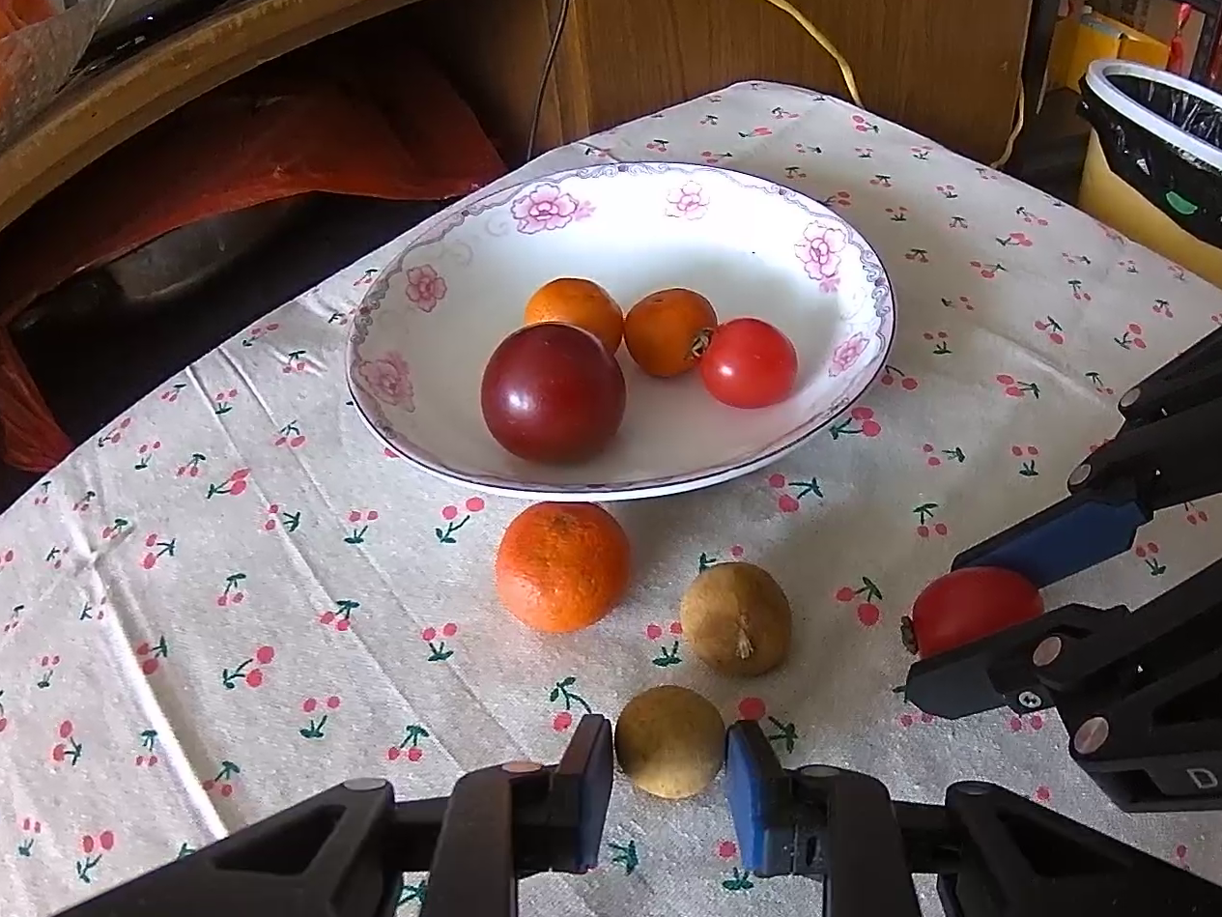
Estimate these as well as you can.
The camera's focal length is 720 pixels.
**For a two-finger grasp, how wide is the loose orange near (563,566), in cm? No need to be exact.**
3cm

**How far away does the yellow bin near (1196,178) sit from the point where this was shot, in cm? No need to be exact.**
38cm

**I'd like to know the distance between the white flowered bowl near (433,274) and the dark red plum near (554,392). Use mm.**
106mm

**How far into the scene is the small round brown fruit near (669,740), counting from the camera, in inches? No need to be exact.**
6in

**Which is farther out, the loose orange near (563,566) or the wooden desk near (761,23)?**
the wooden desk

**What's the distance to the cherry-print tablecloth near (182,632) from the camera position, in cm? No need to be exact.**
19cm

